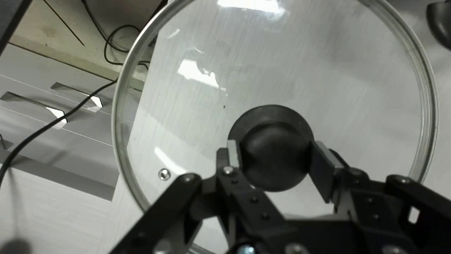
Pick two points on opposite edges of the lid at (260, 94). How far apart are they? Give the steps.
Real span ~ 25.1 cm
Edges: (113, 110), (432, 76)
Span in pixels = sqrt((432 - 113)**2 + (110 - 76)**2) = 321 px
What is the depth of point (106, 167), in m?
0.597
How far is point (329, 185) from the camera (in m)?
0.138
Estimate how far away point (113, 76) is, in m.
1.312
